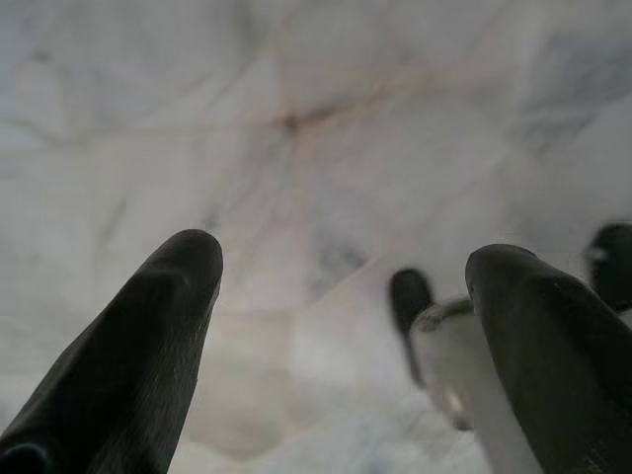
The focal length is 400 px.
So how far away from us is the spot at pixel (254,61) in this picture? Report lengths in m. 0.662
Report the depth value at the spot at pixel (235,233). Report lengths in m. 0.657
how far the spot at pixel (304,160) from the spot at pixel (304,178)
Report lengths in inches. 1.1
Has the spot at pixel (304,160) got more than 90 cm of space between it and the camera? no
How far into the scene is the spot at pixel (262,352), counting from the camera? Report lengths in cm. 65.7
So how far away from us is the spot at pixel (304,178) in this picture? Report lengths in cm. 64.2
